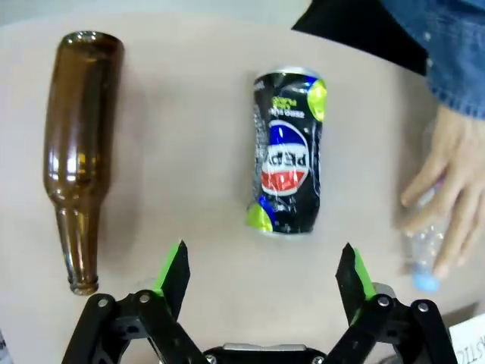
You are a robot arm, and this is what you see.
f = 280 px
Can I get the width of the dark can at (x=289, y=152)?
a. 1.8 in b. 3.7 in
a. 1.8 in
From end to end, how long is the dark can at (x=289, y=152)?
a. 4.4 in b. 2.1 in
a. 4.4 in
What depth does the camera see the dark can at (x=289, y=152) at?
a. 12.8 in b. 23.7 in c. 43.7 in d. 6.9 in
d. 6.9 in
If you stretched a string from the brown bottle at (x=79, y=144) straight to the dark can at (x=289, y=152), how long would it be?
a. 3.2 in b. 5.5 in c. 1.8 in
b. 5.5 in
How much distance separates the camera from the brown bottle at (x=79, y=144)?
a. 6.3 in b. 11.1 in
a. 6.3 in
